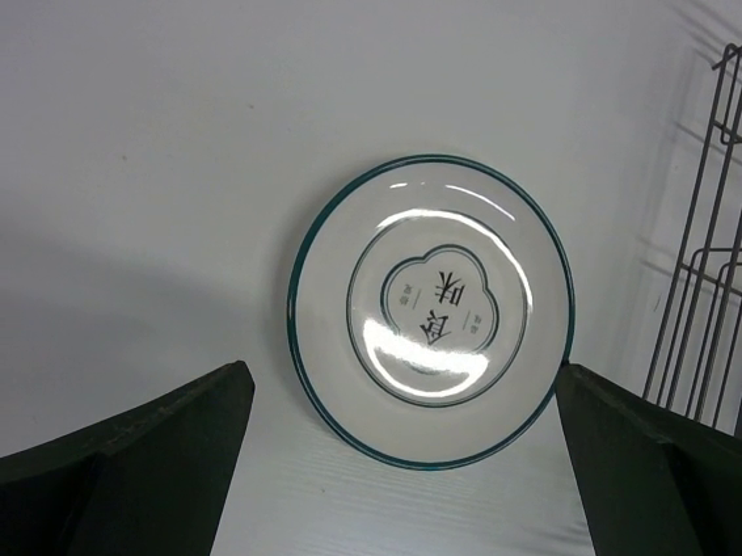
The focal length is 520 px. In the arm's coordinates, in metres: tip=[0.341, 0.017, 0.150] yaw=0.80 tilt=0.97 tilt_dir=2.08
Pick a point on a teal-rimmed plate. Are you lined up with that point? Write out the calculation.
Teal-rimmed plate: at (433, 290)
Spot straight below the gripper: (311, 355)
Offset right in the picture ≈ 0.072 m
Offset up in the picture ≈ 0.038 m
Picture right, in the arm's axes = (cos(yaw), sin(yaw)) = (cos(0.80), sin(0.80)) = (0.697, 0.717)
Picture up, in the arm's axes = (-sin(yaw), cos(yaw)) = (-0.717, 0.697)
Move = offset right × picture right + offset up × picture up = 0.072 × (0.697, 0.717) + 0.038 × (-0.717, 0.697) = (0.023, 0.078) m
Goal = tip + move = (0.341, 0.017) + (0.023, 0.078) = (0.364, 0.095) m
Distance to move = √(0.023² + 0.078²) = 0.081 m
Lined up (within 0.02 m)? 0.081 ≥ 0.02, so no
